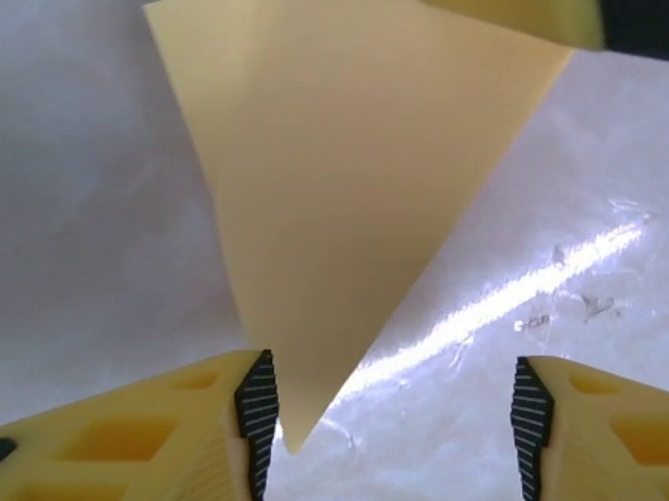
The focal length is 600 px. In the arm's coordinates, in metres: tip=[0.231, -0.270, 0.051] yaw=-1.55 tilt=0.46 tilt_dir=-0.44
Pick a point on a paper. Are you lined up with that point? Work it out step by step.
Paper: pixel (351, 111)
Where the gripper would land: (357, 310)
Offset right in the picture ≈ -0.002 m
Offset up in the picture ≈ 0.045 m
Picture right, in the arm's axes = (cos(yaw), sin(yaw)) = (cos(-1.55), sin(-1.55)) = (0.021, -1.000)
Picture up, in the arm's axes = (-sin(yaw), cos(yaw)) = (1.000, 0.021)
Move = offset right * picture right + offset up * picture up = -0.002 * (0.021, -1.000) + 0.045 * (1.000, 0.021) = (0.045, 0.003) m
Target = tip + move = (0.231, -0.270) + (0.045, 0.003) = (0.276, -0.267) m
Distance to move = sqrt(0.045^2 + 0.003^2) = 0.045 m
Lined up (within 0.02 m)? 0.045 >= 0.02, so no
